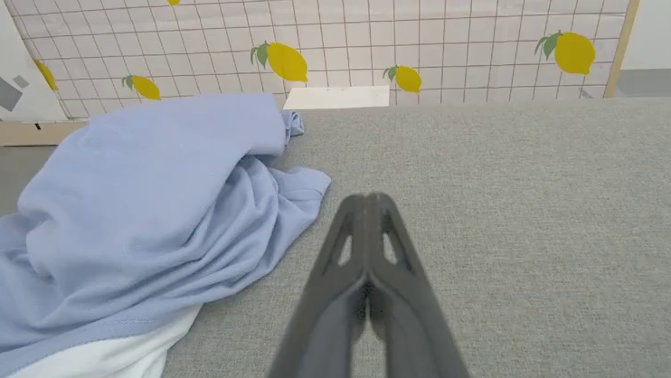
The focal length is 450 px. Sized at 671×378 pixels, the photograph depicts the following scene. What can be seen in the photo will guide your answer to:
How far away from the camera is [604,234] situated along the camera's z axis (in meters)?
0.264

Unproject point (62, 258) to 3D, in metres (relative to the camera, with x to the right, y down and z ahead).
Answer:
(-0.141, 0.035, 0.231)

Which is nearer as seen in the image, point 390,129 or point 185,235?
point 185,235

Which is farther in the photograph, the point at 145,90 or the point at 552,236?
the point at 145,90

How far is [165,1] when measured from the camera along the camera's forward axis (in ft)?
2.876

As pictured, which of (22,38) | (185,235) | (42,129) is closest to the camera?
(185,235)

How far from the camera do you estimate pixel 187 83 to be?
994 millimetres

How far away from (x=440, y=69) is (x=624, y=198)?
674 millimetres

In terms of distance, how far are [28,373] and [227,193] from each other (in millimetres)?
135

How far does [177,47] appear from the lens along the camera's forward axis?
0.941 metres

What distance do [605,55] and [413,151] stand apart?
726 mm

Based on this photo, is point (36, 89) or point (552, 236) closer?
point (552, 236)

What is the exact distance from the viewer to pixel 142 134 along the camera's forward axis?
292mm

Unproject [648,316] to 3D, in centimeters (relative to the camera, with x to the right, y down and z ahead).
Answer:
(16.2, 6.6, 22.1)

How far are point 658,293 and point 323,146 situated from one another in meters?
0.257

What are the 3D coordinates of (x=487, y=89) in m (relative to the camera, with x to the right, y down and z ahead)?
(0.327, -0.215, 0.928)

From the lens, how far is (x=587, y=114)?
39.1 centimetres

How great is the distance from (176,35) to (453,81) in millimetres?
592

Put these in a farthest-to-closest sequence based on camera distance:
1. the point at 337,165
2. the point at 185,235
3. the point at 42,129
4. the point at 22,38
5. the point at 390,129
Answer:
the point at 42,129, the point at 22,38, the point at 390,129, the point at 337,165, the point at 185,235

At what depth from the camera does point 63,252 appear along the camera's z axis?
23.1cm

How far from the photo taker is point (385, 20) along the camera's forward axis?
2.810 feet

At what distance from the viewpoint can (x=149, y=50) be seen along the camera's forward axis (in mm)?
951

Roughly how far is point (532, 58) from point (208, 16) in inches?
26.10
